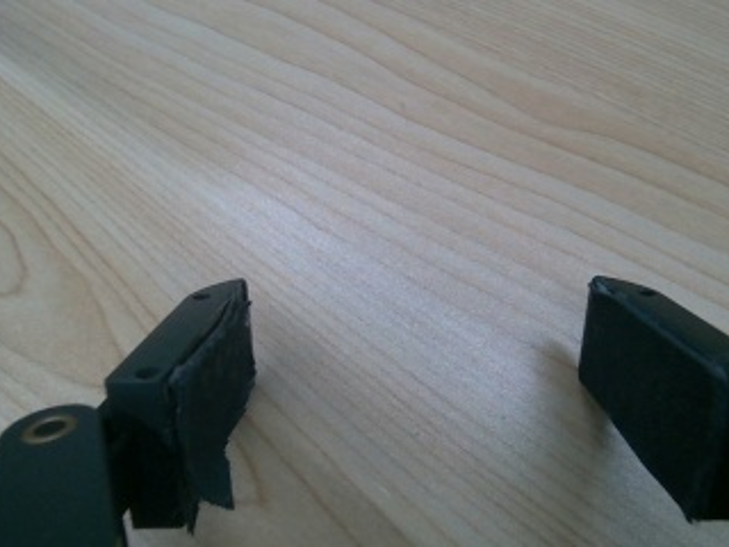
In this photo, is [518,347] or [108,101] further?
[108,101]

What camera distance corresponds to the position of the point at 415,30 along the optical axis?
165 mm

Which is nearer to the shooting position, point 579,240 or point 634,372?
point 634,372

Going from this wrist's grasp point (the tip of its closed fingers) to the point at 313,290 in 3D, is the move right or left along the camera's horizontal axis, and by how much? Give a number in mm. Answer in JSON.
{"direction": "left", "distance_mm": 24}

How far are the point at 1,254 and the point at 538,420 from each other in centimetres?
13.4

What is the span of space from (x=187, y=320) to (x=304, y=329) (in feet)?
0.132

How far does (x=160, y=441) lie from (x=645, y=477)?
0.297ft

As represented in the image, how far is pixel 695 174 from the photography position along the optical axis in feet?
0.432

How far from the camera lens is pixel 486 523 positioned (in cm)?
9.3

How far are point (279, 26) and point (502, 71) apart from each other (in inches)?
3.00

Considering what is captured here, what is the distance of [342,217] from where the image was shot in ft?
0.419

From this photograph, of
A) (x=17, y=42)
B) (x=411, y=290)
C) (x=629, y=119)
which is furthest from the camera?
(x=17, y=42)

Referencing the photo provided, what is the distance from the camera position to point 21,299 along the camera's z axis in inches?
4.70

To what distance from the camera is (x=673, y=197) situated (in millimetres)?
128

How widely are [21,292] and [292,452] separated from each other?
0.077m

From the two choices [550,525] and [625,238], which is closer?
[550,525]

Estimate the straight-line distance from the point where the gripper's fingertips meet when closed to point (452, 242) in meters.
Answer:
0.021

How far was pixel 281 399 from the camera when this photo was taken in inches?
4.17

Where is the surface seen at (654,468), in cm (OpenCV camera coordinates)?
(4.2, 2.8, 7.0)

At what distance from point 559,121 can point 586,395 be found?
0.263 feet

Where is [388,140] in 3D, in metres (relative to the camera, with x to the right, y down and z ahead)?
(0.007, -0.038, 0.140)

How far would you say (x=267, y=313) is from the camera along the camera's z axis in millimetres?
116

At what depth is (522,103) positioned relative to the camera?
0.480ft

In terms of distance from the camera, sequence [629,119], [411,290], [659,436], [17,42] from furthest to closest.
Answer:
[17,42]
[629,119]
[411,290]
[659,436]

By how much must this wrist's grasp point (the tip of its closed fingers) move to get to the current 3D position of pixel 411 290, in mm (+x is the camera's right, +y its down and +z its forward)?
(-1, -2, 5)

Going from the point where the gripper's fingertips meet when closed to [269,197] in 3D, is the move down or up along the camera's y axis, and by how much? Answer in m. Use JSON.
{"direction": "up", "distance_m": 0.027}

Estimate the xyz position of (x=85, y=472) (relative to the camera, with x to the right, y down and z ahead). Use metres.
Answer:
(-0.029, 0.021, 0.052)
